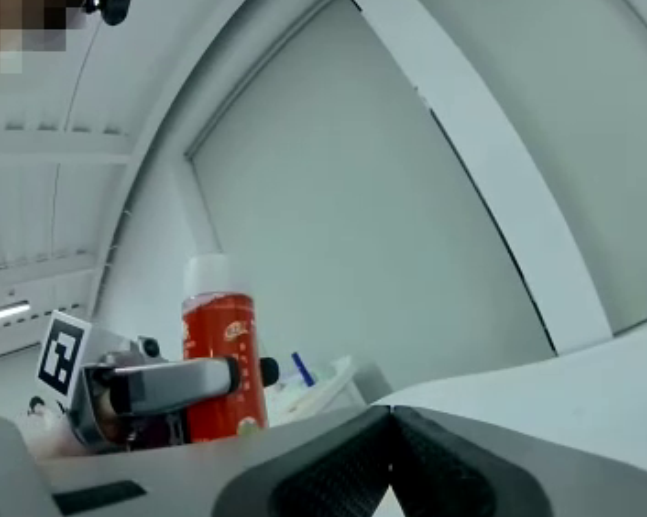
Operator: Checking: how far is the point at (363, 367) from my camera right now?
Robot: The distance from the camera to the point at (363, 367) comes out to 139 cm.
Operator: The point at (618, 439) to the point at (277, 230), how far?
Robot: The point at (618, 439) and the point at (277, 230) are 183 cm apart.
Operator: Range to the point at (314, 305)?
Robot: From the lens, the point at (314, 305) is about 153 cm away.
Operator: How far is the point at (314, 305) from the point at (363, 367)?
Robot: The point at (314, 305) and the point at (363, 367) sit about 43 cm from each other.
Operator: How far does the point at (277, 230) lie from the point of view of this shot?
Robot: From the viewpoint of this photo, the point at (277, 230) is 161 cm away.
Operator: What depth does the camera see the point at (140, 187) at?
Robot: Measured from the camera, the point at (140, 187) is 236 cm away.
Operator: Depth estimate for the point at (618, 439), please.
Robot: The point at (618, 439) appears at a camera distance of 48 cm.
Operator: does the point at (213, 41) exceed 80 cm in distance from the camera
Robot: yes
